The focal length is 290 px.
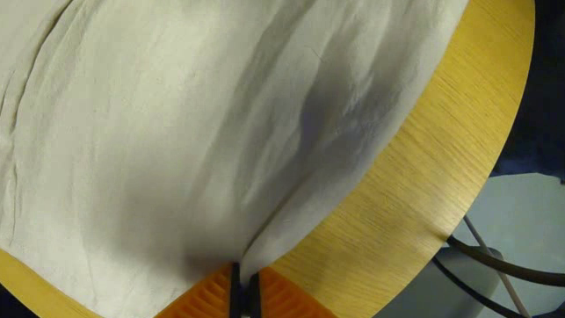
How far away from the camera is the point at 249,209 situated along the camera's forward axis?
0.13m

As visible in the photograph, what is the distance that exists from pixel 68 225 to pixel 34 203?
0.104 ft

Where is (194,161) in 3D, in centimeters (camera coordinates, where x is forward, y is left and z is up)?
(12.3, 4.0, -0.1)

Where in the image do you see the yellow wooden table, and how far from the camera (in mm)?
[431,138], 127 mm

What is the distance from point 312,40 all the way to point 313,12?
0.65 inches

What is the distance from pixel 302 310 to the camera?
0.317 feet

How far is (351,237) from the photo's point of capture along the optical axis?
0.430ft

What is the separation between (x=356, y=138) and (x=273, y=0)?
0.08 m

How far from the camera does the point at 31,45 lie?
4.16 inches

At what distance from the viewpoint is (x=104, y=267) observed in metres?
0.13

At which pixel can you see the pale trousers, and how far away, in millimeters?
(177, 76), 117 millimeters

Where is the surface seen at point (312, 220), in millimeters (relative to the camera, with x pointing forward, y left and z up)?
(128, -14, -33)

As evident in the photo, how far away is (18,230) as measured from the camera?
0.12m

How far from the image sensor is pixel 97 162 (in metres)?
0.12

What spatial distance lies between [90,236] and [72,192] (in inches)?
1.20

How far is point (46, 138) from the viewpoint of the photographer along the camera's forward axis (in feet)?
0.38
